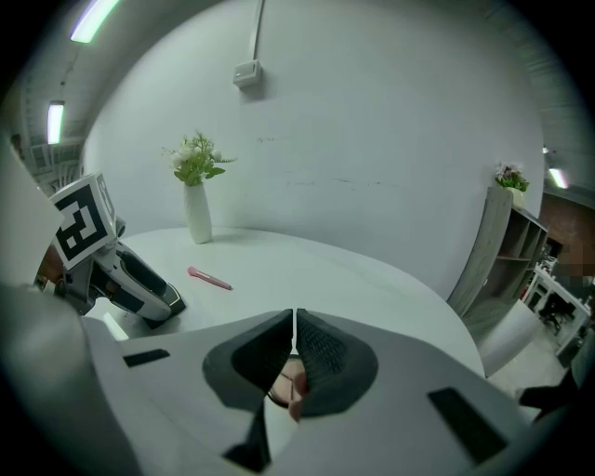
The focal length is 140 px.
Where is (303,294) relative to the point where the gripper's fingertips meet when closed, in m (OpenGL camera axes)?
(0.018, -0.035, -0.108)

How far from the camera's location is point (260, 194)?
1.550 ft

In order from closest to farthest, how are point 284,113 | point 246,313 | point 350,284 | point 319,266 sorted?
point 246,313 < point 350,284 < point 319,266 < point 284,113

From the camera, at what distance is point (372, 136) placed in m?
0.343

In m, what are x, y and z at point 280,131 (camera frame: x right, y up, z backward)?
(-0.051, 0.346, -0.385)

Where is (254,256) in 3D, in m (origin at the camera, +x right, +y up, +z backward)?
(-0.101, -0.041, -0.327)

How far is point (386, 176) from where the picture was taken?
38.0 cm

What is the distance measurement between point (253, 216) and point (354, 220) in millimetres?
361

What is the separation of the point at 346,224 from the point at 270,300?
1.185 feet

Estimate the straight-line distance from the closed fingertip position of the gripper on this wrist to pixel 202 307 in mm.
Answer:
157

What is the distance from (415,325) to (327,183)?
41.5 centimetres

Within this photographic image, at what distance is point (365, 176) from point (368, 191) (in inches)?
1.89

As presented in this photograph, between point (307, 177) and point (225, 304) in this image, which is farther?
point (307, 177)

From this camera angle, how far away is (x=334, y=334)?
0.070m

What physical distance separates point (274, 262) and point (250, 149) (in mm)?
392

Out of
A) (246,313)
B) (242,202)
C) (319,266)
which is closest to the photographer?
(246,313)

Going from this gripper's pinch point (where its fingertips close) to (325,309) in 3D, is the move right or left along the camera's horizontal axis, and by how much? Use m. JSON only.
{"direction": "right", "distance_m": 0.049}

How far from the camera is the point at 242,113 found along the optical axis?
14.67 inches

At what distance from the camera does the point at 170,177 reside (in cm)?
50.3

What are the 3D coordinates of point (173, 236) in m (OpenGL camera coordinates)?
(-0.485, 0.010, -0.450)

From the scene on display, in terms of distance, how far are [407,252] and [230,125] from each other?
0.802 metres

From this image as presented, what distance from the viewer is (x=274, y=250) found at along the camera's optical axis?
0.357 m

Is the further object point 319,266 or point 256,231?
point 256,231

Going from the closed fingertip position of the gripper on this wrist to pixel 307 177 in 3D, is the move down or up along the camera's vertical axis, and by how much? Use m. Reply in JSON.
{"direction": "up", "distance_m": 0.252}

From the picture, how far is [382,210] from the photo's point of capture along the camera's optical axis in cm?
41.9

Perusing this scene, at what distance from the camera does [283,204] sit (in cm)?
47.1
